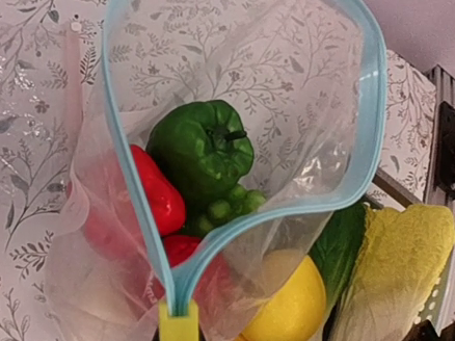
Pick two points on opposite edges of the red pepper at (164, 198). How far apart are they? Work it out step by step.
Actual span ≈ 5.3 cm
Opposite edges: (150, 156), (176, 231)
Apparent span = √((176 - 150)² + (231 - 156)²) = 79 px
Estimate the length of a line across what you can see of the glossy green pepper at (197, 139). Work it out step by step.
Actual span ≈ 6.7 cm
Opposite edges: (175, 108), (232, 187)
Apparent span = √((232 - 175)² + (187 - 108)²) = 97 px
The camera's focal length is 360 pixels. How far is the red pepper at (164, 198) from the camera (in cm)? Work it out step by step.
Distance from the camera = focal length × actual span / apparent span = 360 × 5.3 / 79 = 24.2 cm
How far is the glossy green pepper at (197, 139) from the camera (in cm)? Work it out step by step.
Distance from the camera = focal length × actual span / apparent span = 360 × 6.7 / 97 = 24.9 cm
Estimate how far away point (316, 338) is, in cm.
25.9
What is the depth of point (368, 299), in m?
0.270
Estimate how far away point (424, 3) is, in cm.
52.0
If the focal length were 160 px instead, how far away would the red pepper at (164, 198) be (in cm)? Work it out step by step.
Distance from the camera = focal length × actual span / apparent span = 160 × 5.3 / 79 = 10.7 cm
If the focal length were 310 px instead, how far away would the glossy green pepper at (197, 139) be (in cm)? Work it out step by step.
Distance from the camera = focal length × actual span / apparent span = 310 × 6.7 / 97 = 21.4 cm
